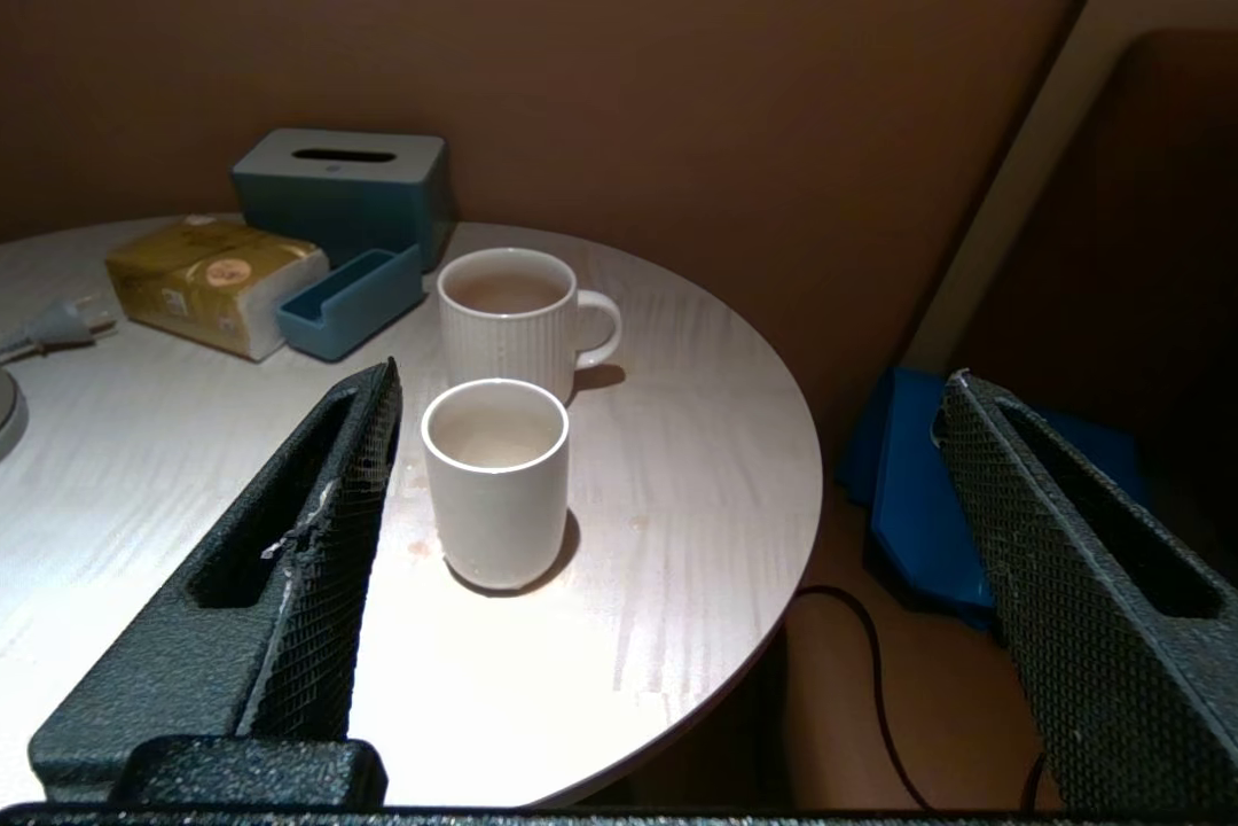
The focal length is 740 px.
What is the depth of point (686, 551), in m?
0.442
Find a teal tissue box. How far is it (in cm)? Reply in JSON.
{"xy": [347, 191], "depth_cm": 63.2}
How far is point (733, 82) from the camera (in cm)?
70.1
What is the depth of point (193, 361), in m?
0.569
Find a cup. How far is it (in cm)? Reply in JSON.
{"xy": [510, 290], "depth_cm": 54.6}
